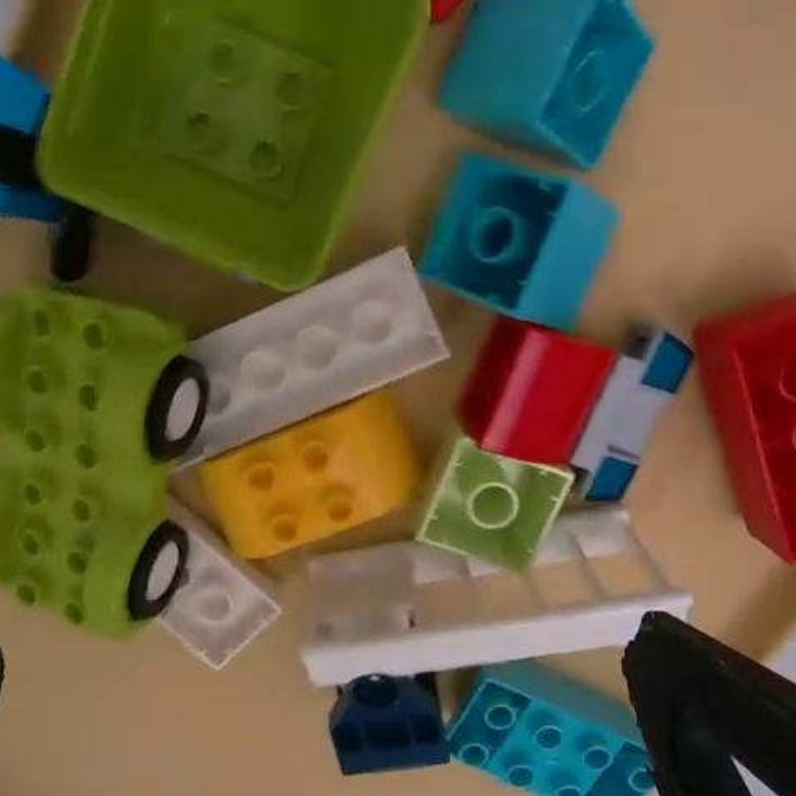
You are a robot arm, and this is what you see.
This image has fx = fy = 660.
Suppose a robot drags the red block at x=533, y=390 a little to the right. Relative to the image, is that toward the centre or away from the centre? away from the centre
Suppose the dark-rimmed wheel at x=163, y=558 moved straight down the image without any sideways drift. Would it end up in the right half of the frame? no
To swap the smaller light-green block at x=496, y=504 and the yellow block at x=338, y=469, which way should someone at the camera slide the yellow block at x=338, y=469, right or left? right
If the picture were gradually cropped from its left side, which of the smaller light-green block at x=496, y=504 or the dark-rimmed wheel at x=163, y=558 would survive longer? the smaller light-green block
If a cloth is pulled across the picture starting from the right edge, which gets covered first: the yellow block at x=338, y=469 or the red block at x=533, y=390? the red block
